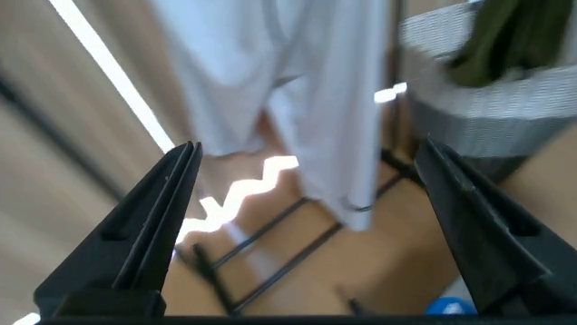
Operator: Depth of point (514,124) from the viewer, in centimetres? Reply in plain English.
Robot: The estimated depth of point (514,124) from the camera is 70.9 cm.
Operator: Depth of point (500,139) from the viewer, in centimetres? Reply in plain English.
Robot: The estimated depth of point (500,139) from the camera is 75.2 cm.
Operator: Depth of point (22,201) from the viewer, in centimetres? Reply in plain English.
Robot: The estimated depth of point (22,201) from the camera is 67.7 cm.
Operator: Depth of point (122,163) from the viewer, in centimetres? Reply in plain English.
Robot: The estimated depth of point (122,163) from the camera is 79.1 cm.
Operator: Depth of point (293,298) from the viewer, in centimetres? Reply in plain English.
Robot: The estimated depth of point (293,298) from the camera is 80.9 cm.
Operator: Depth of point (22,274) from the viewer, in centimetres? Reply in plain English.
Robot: The estimated depth of point (22,274) from the camera is 79.2 cm.
